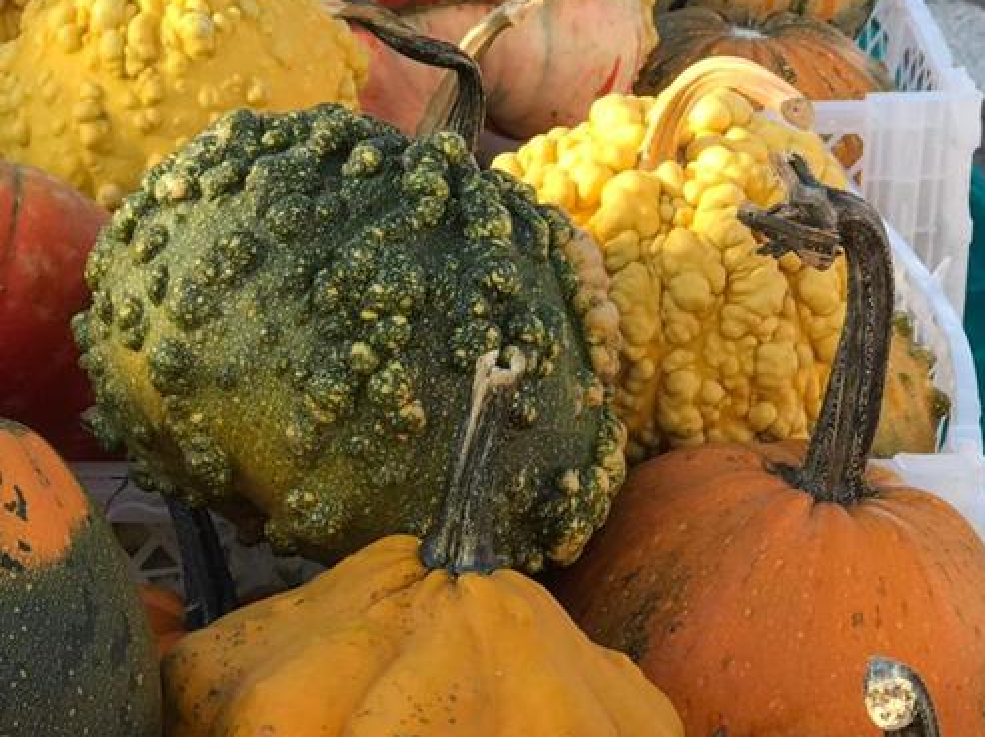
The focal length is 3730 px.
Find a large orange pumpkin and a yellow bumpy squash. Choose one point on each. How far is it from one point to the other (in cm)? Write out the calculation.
Large orange pumpkin: pixel (812, 592), depth ~ 110.5 cm
Yellow bumpy squash: pixel (712, 262), depth ~ 120.0 cm
Gap in the image plane ~ 10.5 cm
Depth gap = 120.0 - 110.5 = 9.5 cm
Distance = sqrt(gap in the image plane**2 + depth gap**2) = sqrt(10.5**2 + 9.5**2) = 14.2 cm
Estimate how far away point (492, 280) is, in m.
1.093
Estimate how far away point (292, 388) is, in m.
1.086
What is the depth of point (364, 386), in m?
1.085
